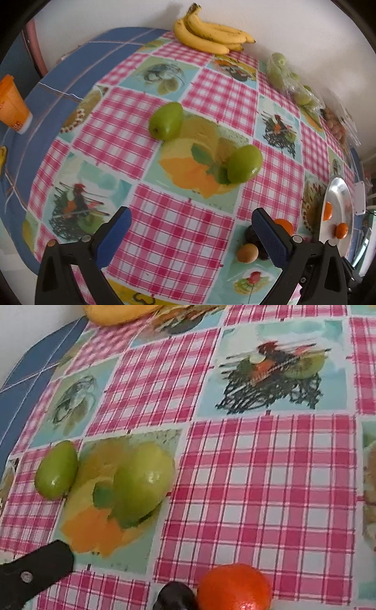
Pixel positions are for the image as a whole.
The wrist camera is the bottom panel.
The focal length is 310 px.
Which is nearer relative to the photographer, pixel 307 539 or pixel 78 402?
pixel 307 539

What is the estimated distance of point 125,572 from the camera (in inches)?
7.93

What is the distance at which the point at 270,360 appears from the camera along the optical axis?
248 mm

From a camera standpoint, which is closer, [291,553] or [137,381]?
[291,553]

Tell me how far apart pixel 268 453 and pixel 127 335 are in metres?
0.296

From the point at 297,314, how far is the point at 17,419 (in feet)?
1.401

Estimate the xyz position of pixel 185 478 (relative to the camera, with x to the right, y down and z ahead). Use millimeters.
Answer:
(-1, 15, 218)

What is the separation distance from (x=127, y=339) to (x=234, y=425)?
0.797ft

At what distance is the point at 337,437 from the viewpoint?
7.13 inches

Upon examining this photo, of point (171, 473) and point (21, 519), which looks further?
point (21, 519)

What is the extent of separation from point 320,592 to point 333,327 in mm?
228

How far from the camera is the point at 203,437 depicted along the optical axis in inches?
9.15

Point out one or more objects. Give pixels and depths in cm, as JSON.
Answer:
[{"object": "tangerine", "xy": [234, 596], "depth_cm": 12.9}]

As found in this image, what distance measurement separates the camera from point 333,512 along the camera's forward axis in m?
0.158

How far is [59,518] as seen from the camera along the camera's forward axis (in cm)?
26.6

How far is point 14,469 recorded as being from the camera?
363 millimetres

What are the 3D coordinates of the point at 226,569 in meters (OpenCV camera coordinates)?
(0.018, 0.054, 0.140)

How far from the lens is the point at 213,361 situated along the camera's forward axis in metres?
0.277
